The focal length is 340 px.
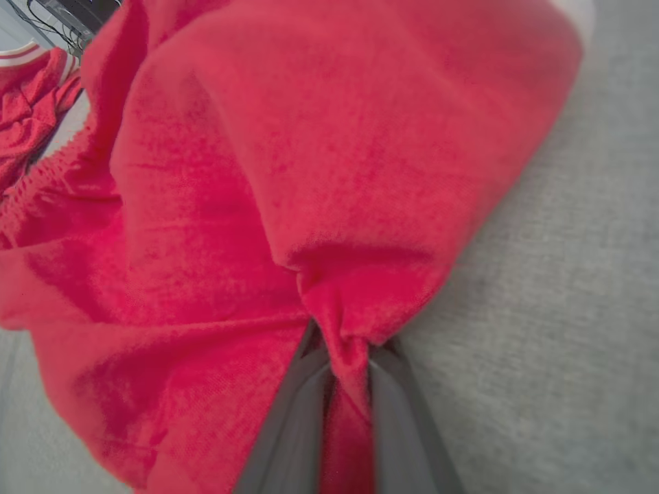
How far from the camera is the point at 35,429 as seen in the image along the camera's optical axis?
165 mm

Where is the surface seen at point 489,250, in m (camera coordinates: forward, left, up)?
(0.078, -0.038, -0.001)

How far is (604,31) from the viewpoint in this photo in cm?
8.9

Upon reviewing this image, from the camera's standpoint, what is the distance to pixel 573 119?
0.082 meters

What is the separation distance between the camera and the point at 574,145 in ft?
0.259

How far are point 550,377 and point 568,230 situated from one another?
32mm

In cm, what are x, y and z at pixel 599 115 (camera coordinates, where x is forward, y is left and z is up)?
(7.9, -6.5, 3.2)

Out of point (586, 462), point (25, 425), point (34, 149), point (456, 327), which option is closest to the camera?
point (586, 462)

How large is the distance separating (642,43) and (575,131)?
3.0cm

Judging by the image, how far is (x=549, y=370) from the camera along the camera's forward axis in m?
0.062

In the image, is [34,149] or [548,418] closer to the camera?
[548,418]

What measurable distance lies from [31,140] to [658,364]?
0.498 meters

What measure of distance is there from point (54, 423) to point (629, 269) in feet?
0.742

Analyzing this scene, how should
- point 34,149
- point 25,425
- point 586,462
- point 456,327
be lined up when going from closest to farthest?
1. point 586,462
2. point 456,327
3. point 25,425
4. point 34,149

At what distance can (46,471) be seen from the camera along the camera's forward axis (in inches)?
5.65

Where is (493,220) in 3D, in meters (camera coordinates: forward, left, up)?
(0.081, -0.039, 0.006)

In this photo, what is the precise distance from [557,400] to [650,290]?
27mm

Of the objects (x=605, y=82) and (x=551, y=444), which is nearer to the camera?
(x=551, y=444)

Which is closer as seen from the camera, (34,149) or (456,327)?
(456,327)

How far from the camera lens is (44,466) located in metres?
0.146

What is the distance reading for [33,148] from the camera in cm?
36.4

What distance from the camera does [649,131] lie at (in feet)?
0.235

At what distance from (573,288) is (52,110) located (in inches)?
19.71
